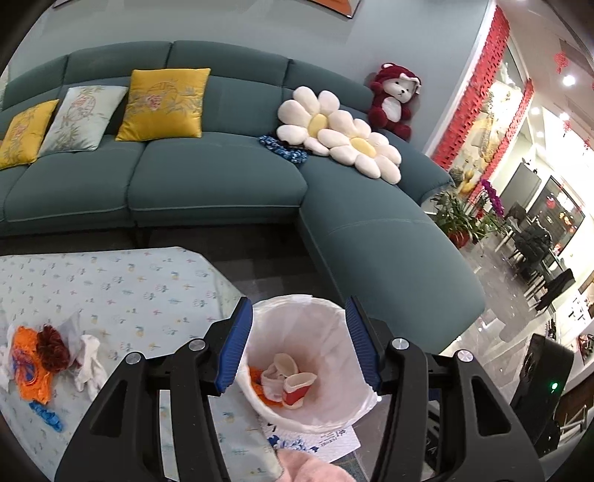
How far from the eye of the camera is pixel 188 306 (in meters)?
0.354

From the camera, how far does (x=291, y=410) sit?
386 millimetres

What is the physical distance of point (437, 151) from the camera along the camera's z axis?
1422 mm

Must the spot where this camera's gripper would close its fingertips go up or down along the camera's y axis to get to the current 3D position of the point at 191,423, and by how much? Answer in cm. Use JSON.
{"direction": "down", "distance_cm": 1.6}

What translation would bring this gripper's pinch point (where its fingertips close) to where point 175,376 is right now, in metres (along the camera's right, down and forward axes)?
(-0.041, 0.011, -0.071)

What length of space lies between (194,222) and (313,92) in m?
1.044

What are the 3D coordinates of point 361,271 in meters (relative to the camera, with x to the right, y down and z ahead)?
(0.186, 0.091, 0.648)

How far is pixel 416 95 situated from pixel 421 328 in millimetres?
1721

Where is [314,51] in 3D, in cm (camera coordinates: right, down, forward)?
(11.0, -127.4, 114.1)

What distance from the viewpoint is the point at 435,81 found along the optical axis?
1.178m

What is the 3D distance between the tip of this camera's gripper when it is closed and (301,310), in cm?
31.8

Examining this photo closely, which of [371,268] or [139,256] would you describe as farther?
[371,268]

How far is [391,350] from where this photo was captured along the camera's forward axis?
7.2 centimetres

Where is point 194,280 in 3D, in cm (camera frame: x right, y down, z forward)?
(-19.5, 7.5, 39.5)

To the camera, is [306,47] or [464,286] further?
[306,47]

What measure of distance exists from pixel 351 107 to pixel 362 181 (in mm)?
735

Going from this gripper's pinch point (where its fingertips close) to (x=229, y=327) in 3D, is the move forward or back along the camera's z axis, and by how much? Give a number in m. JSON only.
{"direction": "back", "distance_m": 0.040}

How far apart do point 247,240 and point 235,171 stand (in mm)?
411

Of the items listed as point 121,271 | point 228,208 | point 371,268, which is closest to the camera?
point 121,271

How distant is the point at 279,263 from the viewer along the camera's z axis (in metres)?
1.097

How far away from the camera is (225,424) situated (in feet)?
0.767

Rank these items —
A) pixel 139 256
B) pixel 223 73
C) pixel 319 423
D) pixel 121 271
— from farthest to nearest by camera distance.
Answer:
pixel 223 73
pixel 139 256
pixel 121 271
pixel 319 423

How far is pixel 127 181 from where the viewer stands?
0.618 m

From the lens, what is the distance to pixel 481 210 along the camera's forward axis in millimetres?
1691

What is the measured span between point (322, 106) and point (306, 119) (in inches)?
6.14

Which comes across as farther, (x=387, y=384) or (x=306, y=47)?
(x=306, y=47)

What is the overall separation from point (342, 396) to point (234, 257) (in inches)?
31.40
